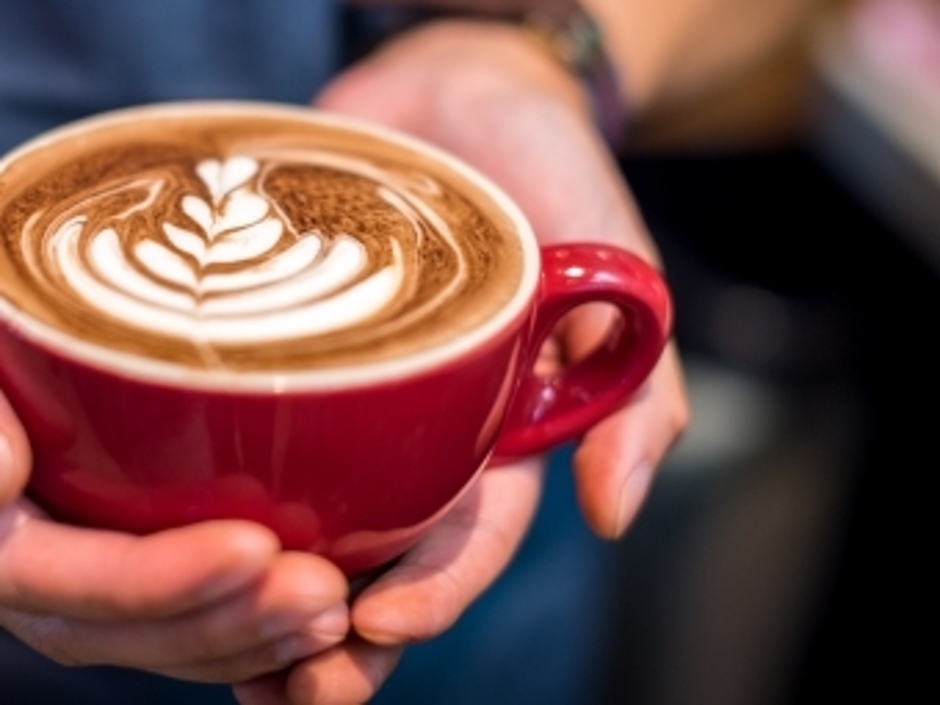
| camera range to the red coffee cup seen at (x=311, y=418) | 35.7 centimetres |
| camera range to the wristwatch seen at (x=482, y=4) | 54.5 centimetres |
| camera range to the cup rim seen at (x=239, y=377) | 35.4 centimetres |
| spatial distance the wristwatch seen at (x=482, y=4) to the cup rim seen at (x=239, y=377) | 22.1 centimetres |
